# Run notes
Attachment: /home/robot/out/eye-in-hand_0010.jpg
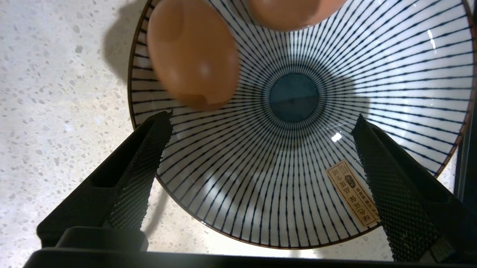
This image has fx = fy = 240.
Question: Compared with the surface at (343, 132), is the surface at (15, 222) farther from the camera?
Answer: yep

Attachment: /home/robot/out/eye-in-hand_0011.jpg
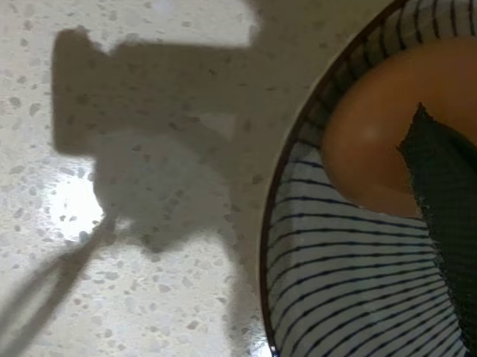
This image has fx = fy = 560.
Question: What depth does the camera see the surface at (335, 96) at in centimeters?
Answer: 16.6

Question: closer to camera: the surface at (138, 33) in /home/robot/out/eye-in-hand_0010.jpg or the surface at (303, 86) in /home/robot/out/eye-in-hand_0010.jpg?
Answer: surface at (138, 33) in /home/robot/out/eye-in-hand_0010.jpg

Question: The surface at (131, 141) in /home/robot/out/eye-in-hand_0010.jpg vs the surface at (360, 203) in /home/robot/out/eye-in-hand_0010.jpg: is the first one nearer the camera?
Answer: yep

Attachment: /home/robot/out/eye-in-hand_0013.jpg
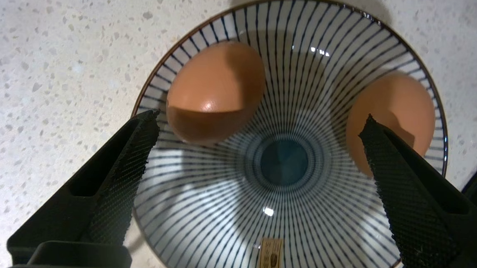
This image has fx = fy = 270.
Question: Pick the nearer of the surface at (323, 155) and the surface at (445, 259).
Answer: surface at (445, 259)

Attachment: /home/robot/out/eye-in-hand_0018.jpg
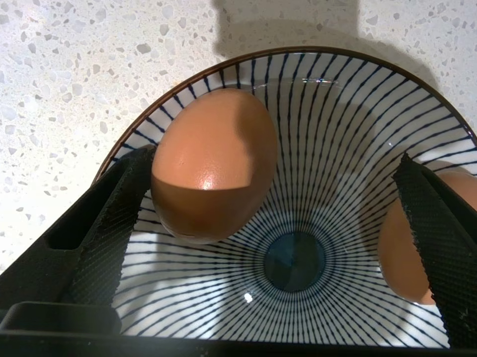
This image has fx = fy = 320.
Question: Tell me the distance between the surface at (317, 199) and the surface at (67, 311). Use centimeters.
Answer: 11.9

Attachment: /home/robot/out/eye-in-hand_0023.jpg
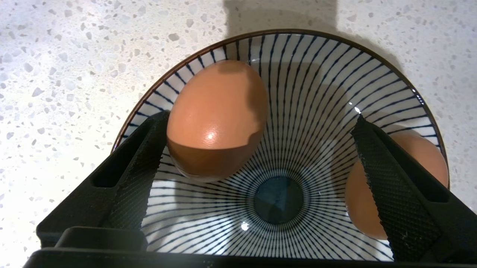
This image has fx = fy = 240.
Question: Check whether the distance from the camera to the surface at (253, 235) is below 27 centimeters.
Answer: yep

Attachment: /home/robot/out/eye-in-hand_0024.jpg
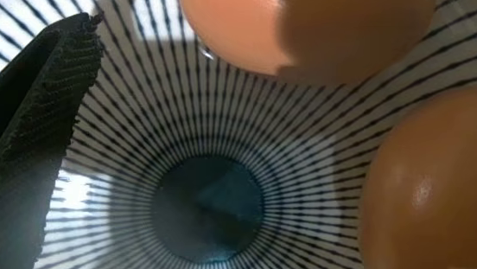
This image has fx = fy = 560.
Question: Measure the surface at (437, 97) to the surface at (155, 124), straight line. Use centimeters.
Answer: 7.5

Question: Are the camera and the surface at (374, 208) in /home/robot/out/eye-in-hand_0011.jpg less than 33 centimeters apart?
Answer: yep

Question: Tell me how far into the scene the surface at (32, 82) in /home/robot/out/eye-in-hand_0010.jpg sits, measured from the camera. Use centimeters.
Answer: 16.0

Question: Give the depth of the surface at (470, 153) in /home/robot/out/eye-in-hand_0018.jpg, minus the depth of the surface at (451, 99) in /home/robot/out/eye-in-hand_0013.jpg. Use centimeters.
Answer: -4.0

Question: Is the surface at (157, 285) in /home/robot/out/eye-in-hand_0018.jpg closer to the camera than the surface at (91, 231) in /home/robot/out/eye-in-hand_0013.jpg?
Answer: nope

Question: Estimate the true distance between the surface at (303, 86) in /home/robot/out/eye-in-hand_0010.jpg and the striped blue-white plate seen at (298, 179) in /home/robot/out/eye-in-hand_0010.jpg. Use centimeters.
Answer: 6.1

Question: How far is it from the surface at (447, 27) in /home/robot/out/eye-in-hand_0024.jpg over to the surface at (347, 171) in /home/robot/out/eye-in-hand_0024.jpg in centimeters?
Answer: 4.9

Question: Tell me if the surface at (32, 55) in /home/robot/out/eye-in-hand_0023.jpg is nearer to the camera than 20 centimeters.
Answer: yep

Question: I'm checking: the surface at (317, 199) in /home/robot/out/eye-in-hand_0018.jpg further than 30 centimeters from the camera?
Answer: nope

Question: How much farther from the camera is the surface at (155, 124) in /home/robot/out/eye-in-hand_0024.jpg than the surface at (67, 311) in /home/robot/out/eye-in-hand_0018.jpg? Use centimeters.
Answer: 9.6

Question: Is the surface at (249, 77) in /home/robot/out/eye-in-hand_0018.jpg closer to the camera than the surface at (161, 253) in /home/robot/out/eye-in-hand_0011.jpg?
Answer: yep

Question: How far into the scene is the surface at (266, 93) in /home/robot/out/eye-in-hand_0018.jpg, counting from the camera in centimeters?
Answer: 14.3

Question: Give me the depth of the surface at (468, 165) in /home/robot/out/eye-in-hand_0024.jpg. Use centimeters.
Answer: 12.6

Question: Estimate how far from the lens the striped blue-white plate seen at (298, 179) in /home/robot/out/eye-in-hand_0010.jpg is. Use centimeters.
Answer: 16.0

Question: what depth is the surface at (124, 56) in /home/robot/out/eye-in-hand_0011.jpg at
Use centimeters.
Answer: 17.4

